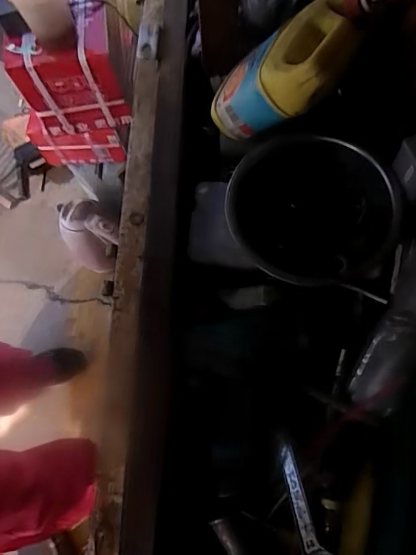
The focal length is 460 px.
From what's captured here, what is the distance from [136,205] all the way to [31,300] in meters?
0.779

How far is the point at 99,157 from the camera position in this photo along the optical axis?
1129mm

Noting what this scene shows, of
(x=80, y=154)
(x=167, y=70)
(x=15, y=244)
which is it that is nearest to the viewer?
(x=167, y=70)

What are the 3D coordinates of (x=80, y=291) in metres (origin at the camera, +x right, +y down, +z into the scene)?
(-0.336, 0.035, 1.292)

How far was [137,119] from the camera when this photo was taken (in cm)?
68.8

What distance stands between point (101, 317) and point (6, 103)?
0.829m

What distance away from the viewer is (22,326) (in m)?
1.291

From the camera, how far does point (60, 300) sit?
1.296m

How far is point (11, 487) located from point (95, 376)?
463 millimetres

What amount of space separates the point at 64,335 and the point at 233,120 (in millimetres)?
885

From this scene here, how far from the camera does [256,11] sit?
23.54 inches

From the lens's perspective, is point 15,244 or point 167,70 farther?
point 15,244

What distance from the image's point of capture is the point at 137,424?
522 mm

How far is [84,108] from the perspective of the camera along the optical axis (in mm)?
975

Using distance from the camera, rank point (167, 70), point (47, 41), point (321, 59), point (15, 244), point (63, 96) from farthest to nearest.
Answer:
1. point (15, 244)
2. point (63, 96)
3. point (47, 41)
4. point (167, 70)
5. point (321, 59)

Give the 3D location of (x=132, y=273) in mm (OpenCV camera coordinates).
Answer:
(-95, -6, 614)

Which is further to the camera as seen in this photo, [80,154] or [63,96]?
[80,154]

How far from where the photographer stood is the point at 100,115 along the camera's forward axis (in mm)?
996

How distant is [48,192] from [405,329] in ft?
3.967

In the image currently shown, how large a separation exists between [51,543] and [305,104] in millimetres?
1088

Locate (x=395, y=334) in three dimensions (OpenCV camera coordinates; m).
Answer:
(0.188, 0.057, 0.445)

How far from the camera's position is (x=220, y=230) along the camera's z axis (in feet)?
1.910

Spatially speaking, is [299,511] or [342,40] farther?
[299,511]
